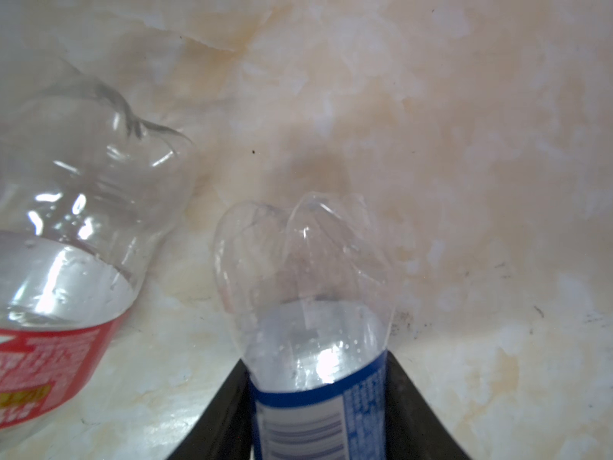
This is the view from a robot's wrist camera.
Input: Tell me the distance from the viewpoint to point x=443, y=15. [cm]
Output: 12.5 cm
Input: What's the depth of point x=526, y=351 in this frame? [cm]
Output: 12.7 cm
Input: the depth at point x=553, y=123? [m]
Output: 0.125 m
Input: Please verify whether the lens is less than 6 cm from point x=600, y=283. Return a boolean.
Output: false
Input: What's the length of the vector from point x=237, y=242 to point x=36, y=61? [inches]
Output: 5.1 in
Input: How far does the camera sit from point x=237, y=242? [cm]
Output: 12.7 cm
